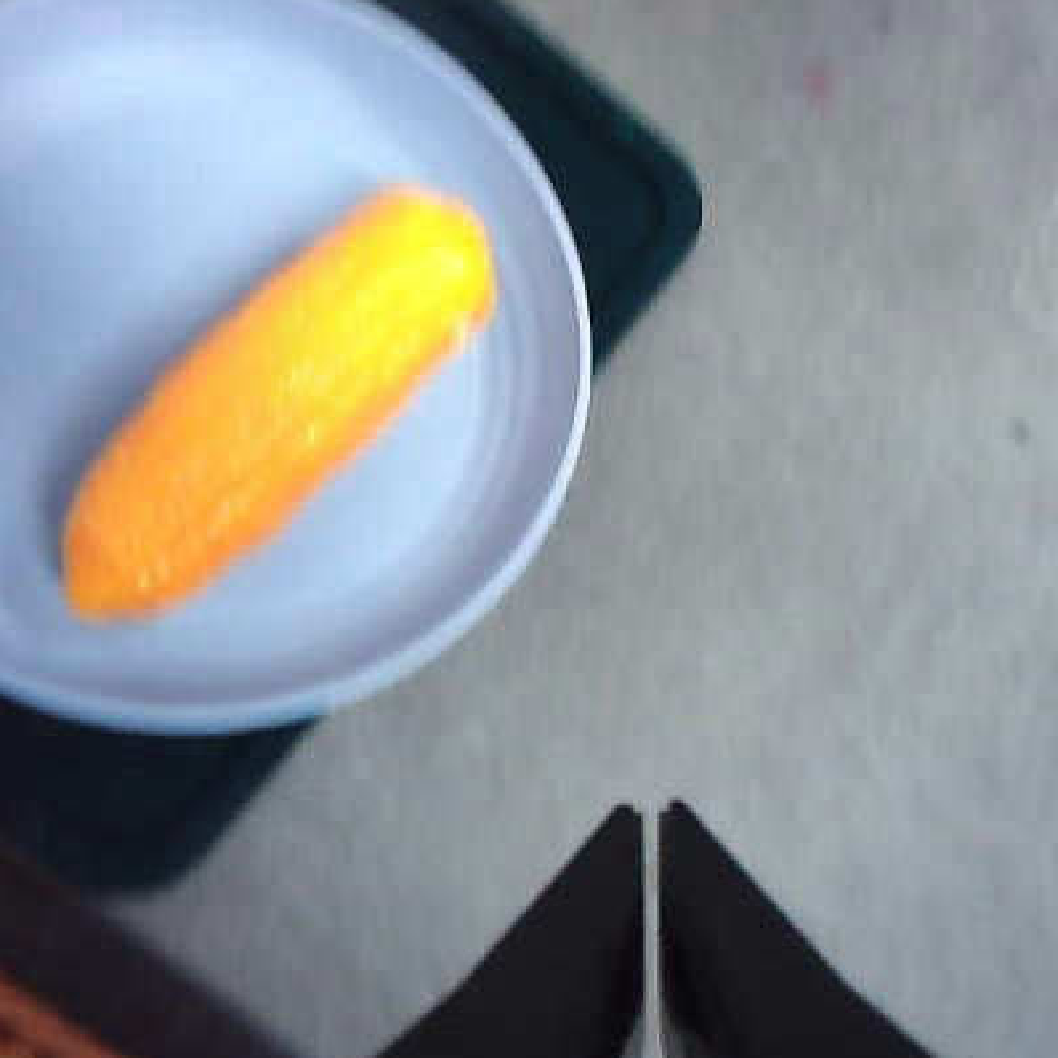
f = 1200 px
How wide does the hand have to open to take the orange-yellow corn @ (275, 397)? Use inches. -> 2.0 in
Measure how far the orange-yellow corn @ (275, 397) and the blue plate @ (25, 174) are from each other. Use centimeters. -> 10.8 cm
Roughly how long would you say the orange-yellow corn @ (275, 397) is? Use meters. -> 0.147 m
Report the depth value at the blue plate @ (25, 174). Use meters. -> 0.338 m
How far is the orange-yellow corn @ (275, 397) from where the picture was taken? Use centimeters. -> 30.6 cm
